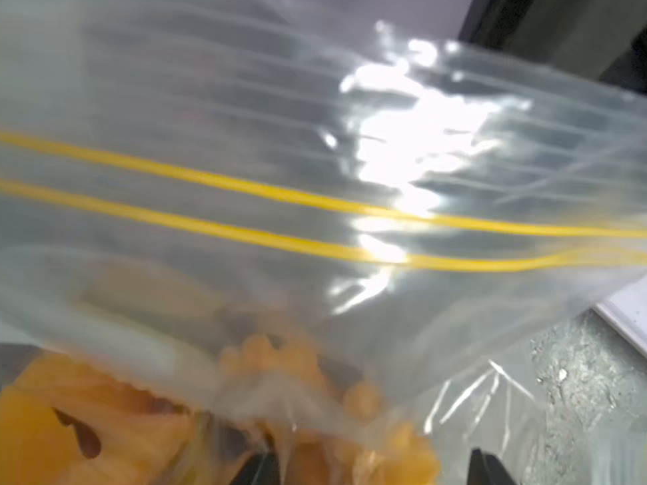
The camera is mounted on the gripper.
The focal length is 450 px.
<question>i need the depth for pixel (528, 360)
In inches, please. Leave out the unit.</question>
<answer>6.5</answer>
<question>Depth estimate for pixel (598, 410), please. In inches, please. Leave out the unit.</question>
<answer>6.4</answer>
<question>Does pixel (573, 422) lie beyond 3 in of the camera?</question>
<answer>yes</answer>
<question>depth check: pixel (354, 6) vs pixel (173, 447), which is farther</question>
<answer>pixel (354, 6)</answer>
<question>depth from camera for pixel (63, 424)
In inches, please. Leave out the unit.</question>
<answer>5.1</answer>
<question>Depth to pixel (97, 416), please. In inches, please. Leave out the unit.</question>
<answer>5.0</answer>
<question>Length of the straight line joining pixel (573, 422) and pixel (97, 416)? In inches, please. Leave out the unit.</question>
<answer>6.3</answer>
